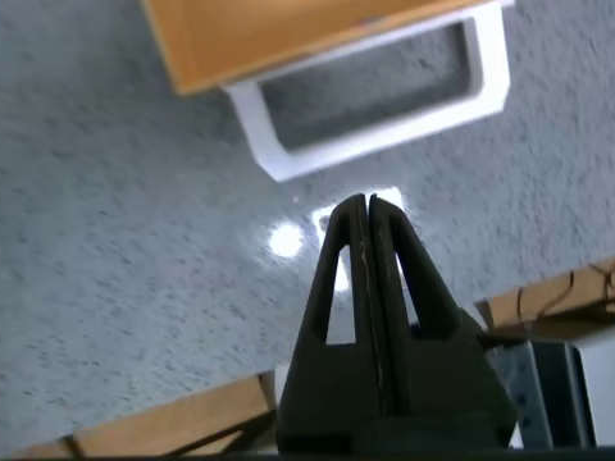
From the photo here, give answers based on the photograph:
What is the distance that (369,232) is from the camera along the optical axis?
0.10 m

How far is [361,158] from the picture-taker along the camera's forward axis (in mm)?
260

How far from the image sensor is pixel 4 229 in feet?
0.84

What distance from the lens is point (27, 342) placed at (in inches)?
10.99

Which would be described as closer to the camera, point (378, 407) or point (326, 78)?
point (378, 407)

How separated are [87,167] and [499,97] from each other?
9.44 inches

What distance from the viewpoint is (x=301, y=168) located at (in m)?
0.23

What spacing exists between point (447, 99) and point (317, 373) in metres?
0.23

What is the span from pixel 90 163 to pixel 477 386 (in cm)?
24.9

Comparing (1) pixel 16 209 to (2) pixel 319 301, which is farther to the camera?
(1) pixel 16 209

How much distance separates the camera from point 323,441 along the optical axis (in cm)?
6.3

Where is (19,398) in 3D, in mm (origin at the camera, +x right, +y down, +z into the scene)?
(-194, 114, 291)

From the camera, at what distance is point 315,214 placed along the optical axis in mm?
269

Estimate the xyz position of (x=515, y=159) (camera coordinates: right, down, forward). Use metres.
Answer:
(0.139, -0.048, 0.267)

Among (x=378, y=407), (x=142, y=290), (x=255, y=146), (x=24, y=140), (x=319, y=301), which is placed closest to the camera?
(x=378, y=407)

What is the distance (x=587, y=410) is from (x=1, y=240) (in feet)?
1.59

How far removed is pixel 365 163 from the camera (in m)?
0.26

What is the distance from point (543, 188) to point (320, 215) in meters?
0.16

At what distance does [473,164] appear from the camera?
10.49 inches

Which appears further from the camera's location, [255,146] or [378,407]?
[255,146]

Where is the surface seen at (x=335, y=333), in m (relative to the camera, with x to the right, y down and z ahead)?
(0.020, 0.073, 0.295)

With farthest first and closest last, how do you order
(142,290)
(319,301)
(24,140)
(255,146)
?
1. (142,290)
2. (24,140)
3. (255,146)
4. (319,301)

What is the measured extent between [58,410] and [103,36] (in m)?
0.25
